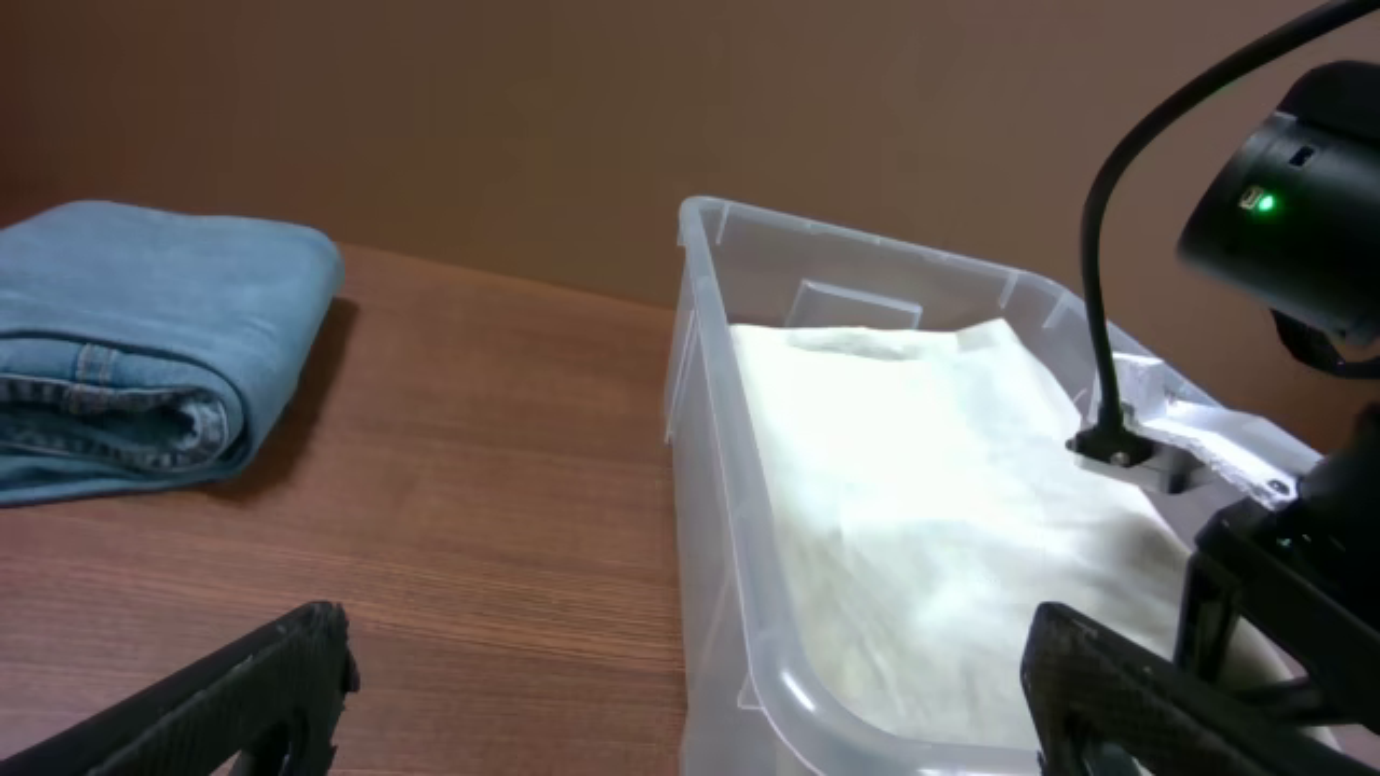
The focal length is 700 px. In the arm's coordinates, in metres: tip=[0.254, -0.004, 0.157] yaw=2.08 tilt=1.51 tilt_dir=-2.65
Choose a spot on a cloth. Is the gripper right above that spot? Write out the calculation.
Cloth: at (904, 475)
Where the gripper would land: below the picture
Offset right in the picture ≈ 0.143 m
Offset up in the picture ≈ 0.231 m
Picture right, in the arm's axes = (cos(yaw), sin(yaw)) = (cos(2.08), sin(2.08)) = (-0.487, 0.873)
Picture up, in the arm's axes = (-sin(yaw), cos(yaw)) = (-0.873, -0.487)
Move = offset right × picture right + offset up × picture up = 0.143 × (-0.487, 0.873) + 0.231 × (-0.873, -0.487) = (-0.271, 0.012) m
Goal = tip + move = (0.254, -0.004) + (-0.271, 0.012) = (-0.017, 0.008) m
Length of the move = √((-0.271)² + 0.012²) = 0.271 m
Lined up (within 0.02 m)? 0.271 ≥ 0.02, so no
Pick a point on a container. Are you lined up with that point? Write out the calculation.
Container: at (863, 240)
Where the gripper would land: below the picture
Offset right in the picture ≈ 0.125 m
Offset up in the picture ≈ 0.385 m
Picture right, in the arm's axes = (cos(yaw), sin(yaw)) = (cos(2.08), sin(2.08)) = (-0.487, 0.873)
Picture up, in the arm's axes = (-sin(yaw), cos(yaw)) = (-0.873, -0.487)
Move = offset right × picture right + offset up × picture up = 0.125 × (-0.487, 0.873) + 0.385 × (-0.873, -0.487) = (-0.397, -0.078) m
Goal = tip + move = (0.254, -0.004) + (-0.397, -0.078) = (-0.143, -0.082) m
Length of the move = √((-0.397)² + (-0.078)²) = 0.405 m
Lined up (within 0.02 m)? 0.405 ≥ 0.02, so no
